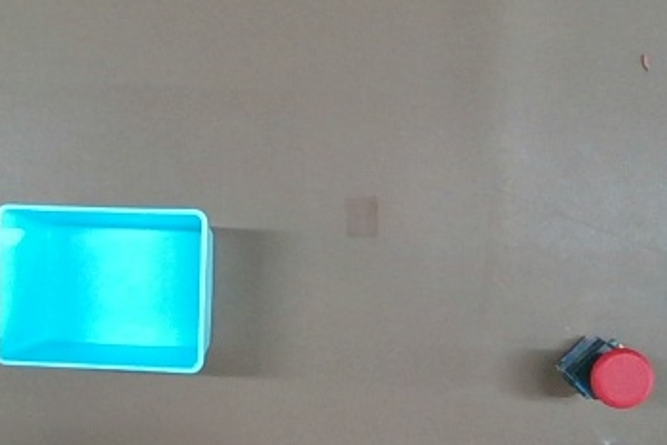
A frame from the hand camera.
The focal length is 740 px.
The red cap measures 4cm across.
